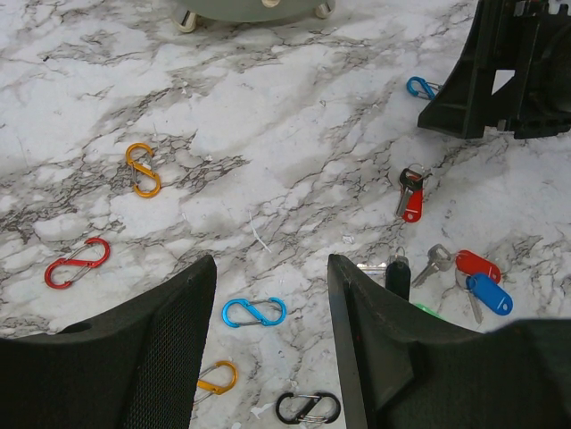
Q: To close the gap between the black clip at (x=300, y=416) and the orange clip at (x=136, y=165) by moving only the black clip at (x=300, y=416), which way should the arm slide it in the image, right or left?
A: left
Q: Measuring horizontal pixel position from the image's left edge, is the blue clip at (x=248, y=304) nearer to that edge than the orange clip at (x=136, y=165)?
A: no
